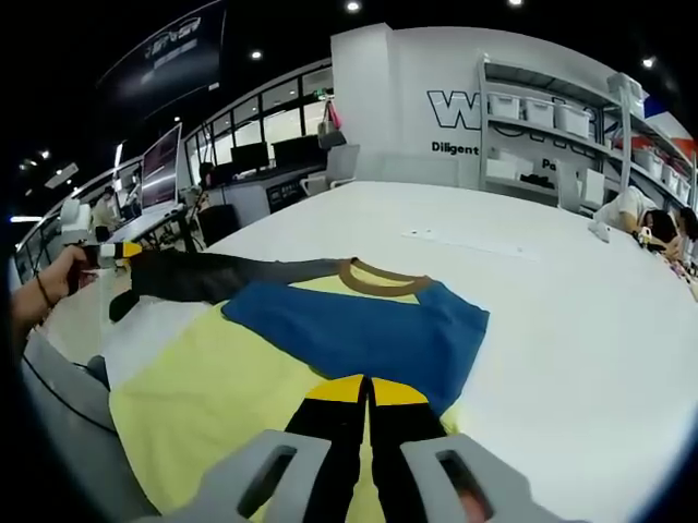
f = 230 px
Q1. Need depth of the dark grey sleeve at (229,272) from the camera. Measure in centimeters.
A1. 34.5 cm

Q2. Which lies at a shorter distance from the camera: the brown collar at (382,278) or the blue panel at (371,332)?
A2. the blue panel

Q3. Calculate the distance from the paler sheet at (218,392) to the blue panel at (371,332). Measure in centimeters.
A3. 17.3 cm

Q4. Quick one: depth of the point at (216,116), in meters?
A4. 3.523 m

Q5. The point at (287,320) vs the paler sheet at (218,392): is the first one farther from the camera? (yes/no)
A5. yes

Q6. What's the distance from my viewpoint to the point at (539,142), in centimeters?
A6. 160.8 cm

